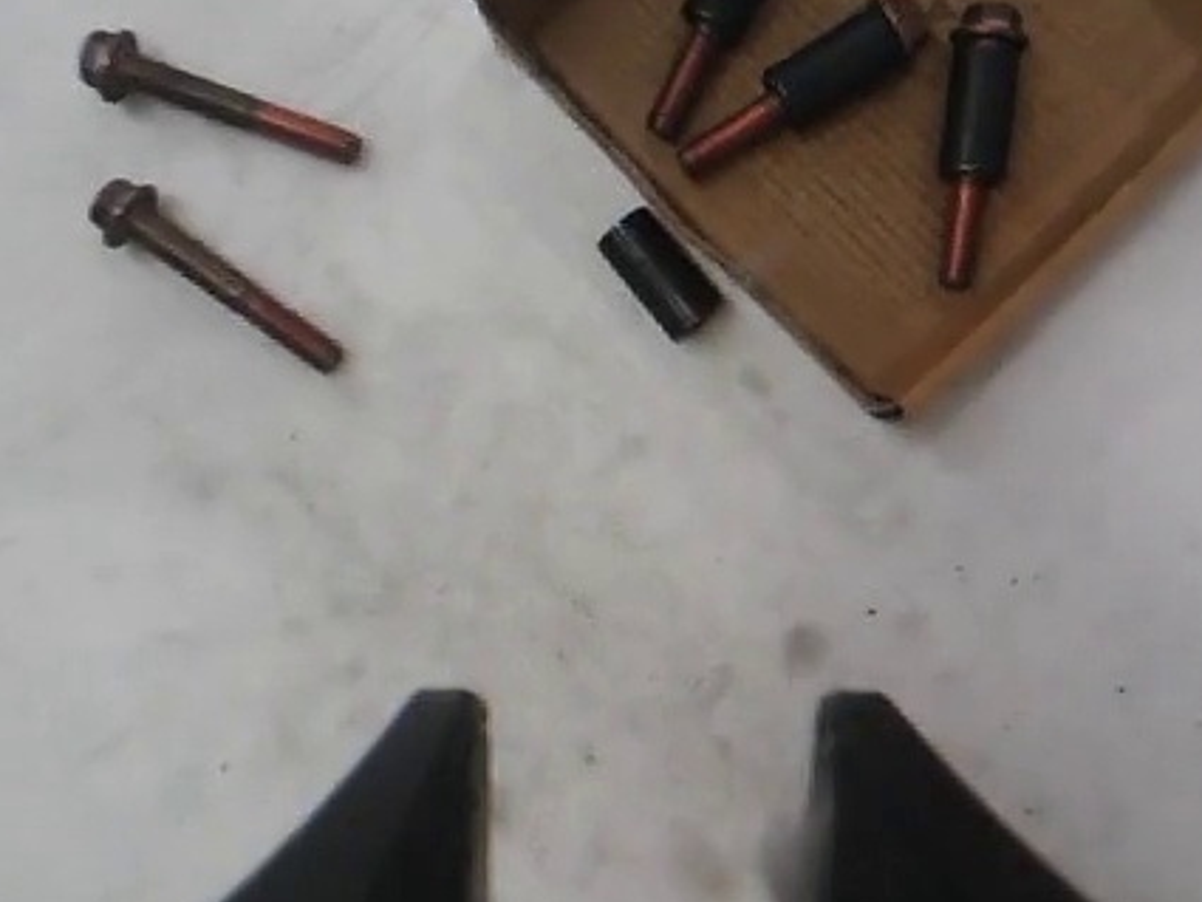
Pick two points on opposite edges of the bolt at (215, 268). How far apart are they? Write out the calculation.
Physical size ≈ 7.0 cm
Edge pixels: (96, 197), (332, 337)
Size in the image = sqrt((332 - 96)^2 + (337 - 197)^2) = 274 px
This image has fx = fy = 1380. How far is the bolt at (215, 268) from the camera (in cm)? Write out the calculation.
Depth = focal length * physical size / size in the image = 1380 * 7.0 / 274 = 35.3 cm
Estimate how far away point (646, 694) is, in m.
0.372
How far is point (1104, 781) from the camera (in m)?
0.368
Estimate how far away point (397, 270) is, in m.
0.378
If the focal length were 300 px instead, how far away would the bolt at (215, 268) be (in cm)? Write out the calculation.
Depth = focal length * physical size / size in the image = 300 * 7.0 / 274 = 7.7 cm
